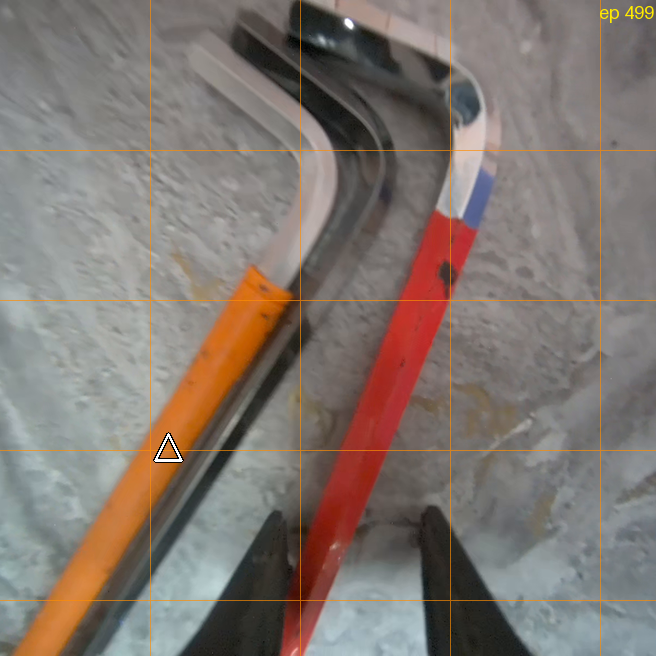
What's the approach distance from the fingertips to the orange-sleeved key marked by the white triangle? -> 0.7 cm.
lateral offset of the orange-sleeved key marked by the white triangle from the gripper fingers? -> Left: 4.4 cm.
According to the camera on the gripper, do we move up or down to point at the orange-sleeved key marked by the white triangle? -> Up.
